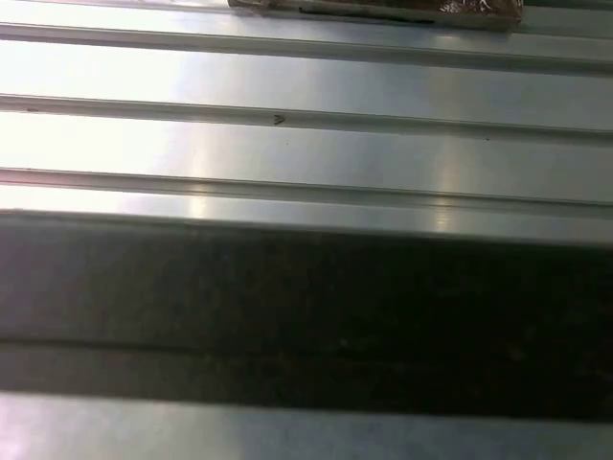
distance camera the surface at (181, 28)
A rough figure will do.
Approx. 21 cm
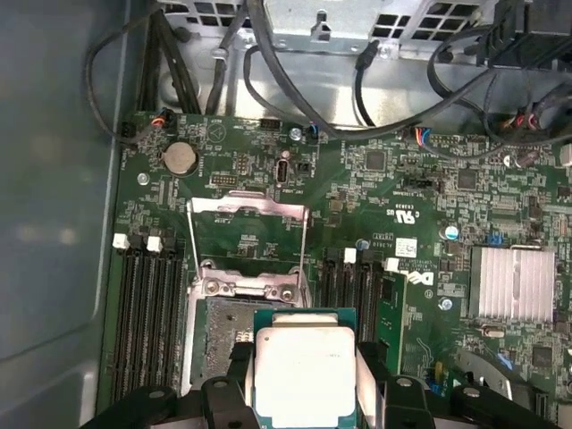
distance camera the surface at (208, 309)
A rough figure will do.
Approx. 22 cm
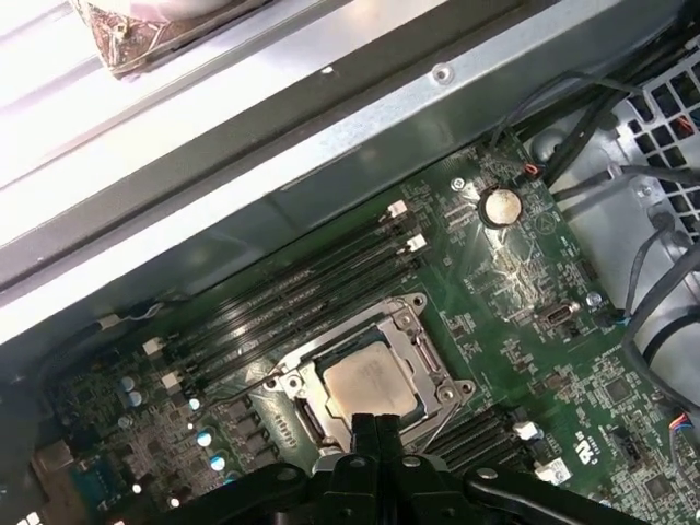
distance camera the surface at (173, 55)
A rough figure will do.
Approx. 27 cm
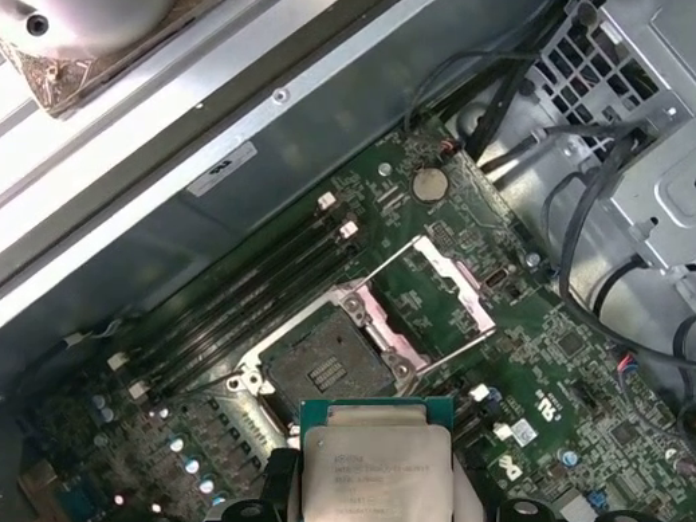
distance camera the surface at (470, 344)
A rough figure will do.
Approx. 31 cm
